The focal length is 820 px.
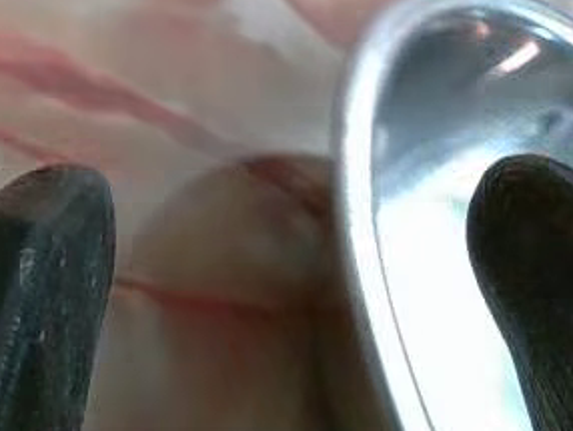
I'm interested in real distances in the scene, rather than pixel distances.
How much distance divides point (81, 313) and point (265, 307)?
0.084 metres

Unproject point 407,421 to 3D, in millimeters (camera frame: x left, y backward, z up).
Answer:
(-16, -115, -28)

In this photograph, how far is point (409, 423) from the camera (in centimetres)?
11.5

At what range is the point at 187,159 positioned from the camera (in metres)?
0.172

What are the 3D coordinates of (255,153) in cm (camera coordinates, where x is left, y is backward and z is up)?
(0.7, -18.6, 1.4)

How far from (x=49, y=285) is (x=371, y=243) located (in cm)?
7.2

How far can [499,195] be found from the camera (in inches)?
4.02

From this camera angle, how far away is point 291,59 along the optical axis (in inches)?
8.27

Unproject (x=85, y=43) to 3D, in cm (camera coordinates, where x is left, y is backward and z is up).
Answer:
(4.4, -17.1, 3.7)

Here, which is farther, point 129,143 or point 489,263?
point 129,143

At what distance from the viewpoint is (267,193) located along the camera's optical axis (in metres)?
0.182

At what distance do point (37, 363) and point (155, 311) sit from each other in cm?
8.3

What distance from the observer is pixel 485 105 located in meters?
0.198

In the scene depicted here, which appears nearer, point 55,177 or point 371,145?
point 55,177

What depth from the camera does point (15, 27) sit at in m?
0.163

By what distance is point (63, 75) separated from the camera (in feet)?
0.536

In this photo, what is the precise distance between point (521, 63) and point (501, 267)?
0.110 m

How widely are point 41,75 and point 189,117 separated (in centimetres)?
3.4

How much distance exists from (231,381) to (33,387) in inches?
3.48

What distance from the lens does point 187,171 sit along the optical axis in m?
0.170

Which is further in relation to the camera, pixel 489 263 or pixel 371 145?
pixel 371 145
